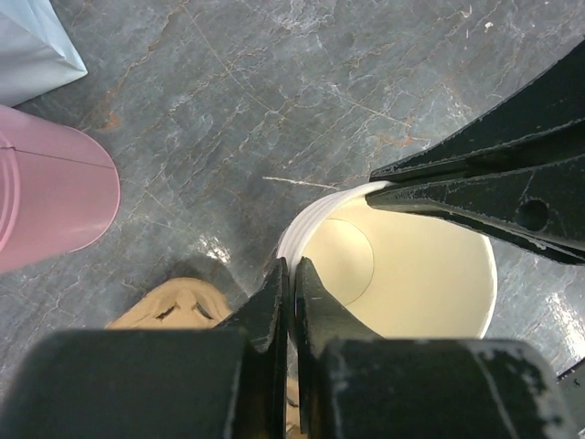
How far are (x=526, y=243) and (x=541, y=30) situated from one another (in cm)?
32.5

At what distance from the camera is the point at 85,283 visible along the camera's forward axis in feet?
0.99

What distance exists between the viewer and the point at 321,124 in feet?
1.05

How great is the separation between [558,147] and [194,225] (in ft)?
0.90

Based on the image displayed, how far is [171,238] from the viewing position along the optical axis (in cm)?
31.0

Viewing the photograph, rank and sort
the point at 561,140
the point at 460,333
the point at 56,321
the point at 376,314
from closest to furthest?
the point at 561,140, the point at 460,333, the point at 376,314, the point at 56,321

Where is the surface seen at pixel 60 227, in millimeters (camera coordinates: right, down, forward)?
(-145, 4, 218)

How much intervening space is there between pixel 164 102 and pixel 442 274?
256 mm

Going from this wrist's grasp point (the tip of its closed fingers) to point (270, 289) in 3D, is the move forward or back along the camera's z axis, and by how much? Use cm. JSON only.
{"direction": "back", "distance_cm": 4.3}

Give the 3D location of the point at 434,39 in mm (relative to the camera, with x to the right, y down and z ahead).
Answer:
(127, -167, 328)

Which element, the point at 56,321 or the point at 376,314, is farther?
the point at 56,321

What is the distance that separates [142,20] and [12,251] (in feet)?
0.70

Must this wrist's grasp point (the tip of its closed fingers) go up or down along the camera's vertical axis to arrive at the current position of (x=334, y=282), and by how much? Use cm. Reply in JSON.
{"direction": "down", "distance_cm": 2.0}

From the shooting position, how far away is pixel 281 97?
12.34 inches

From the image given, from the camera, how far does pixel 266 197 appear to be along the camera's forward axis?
31.8cm

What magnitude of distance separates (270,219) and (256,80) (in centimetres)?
12.2

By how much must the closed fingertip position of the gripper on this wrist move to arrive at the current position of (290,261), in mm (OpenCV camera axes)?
(-1, -3, -12)

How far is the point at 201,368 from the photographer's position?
32 mm

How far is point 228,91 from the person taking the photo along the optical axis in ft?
1.01

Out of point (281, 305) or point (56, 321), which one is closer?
point (281, 305)

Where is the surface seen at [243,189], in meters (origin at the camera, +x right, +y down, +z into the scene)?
(-0.047, -0.027, 0.315)

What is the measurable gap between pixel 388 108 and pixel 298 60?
0.09 metres

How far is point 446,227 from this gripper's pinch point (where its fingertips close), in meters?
0.07

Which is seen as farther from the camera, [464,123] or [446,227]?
[464,123]

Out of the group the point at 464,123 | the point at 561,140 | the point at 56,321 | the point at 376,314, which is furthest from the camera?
the point at 464,123

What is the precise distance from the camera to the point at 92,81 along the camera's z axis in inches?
11.47

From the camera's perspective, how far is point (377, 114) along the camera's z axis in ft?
1.07
